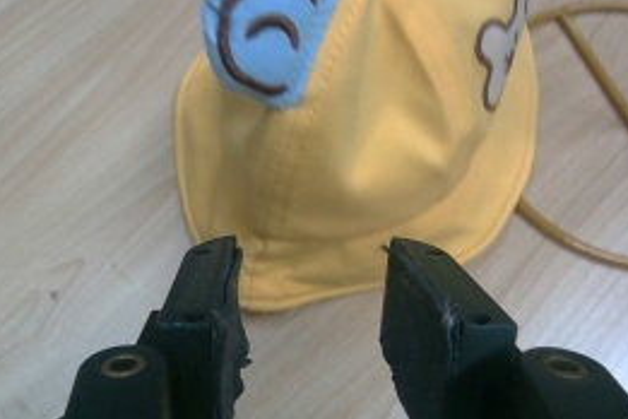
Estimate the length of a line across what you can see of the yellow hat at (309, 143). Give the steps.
Real size ≈ 18.0 cm
Edges: (176, 143), (532, 143)
Size in pixels = 532 − 176 = 356 px
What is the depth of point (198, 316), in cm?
8.0
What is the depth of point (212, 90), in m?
0.270
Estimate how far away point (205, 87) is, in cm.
27.5
